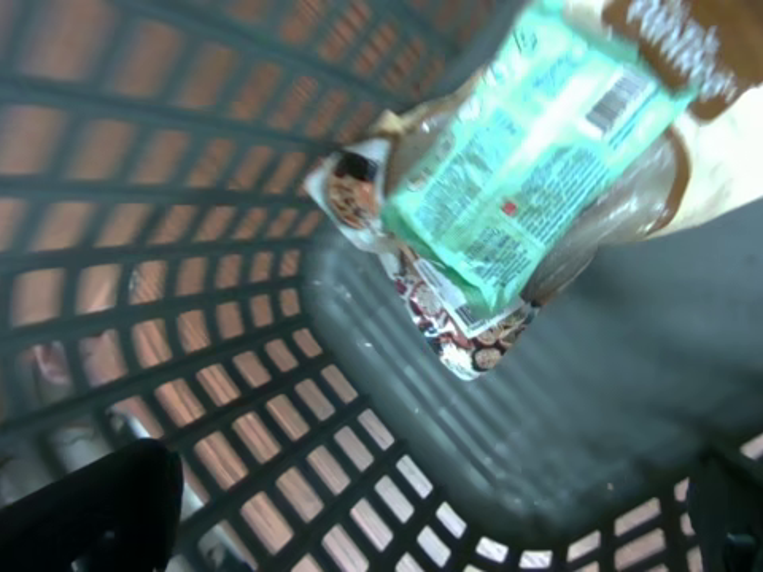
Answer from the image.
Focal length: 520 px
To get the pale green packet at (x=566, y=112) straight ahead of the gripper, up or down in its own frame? up
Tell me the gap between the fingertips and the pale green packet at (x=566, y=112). 170 millimeters
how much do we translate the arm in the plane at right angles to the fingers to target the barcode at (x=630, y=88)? 84 millimeters right; 53 millimeters up
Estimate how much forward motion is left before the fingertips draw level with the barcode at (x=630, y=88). 148 millimeters
